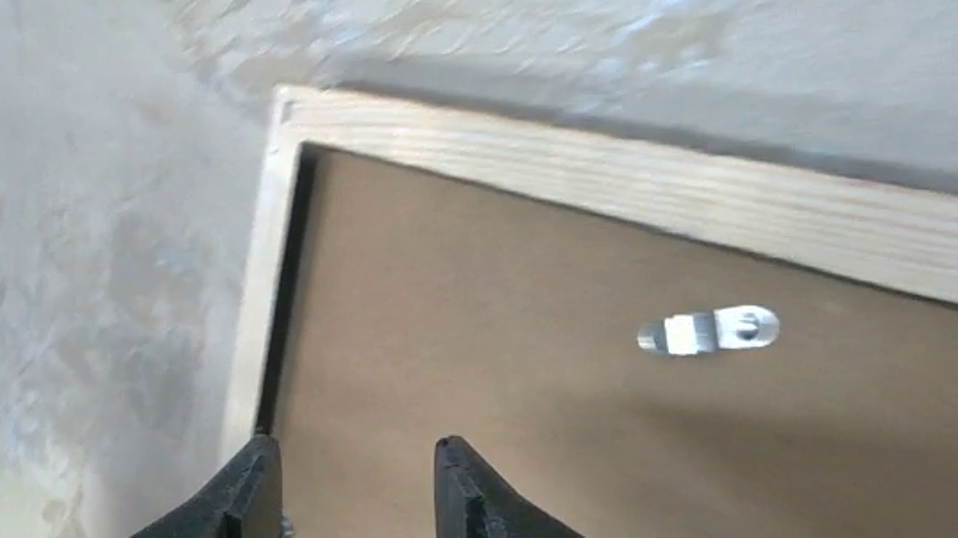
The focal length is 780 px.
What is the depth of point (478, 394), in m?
0.192
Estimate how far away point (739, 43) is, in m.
0.148
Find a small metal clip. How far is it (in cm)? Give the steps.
Position in the image: (737, 327)
Endpoints: (638, 339), (778, 323)
Size in pixels = √((778 − 638)² + (339 − 323)²) = 141 px
True size ≈ 2.7 cm
Depth = focal length × true size ÷ size in pixels = 780 × 2.7 ÷ 141 = 14.9 cm
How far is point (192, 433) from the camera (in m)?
0.294
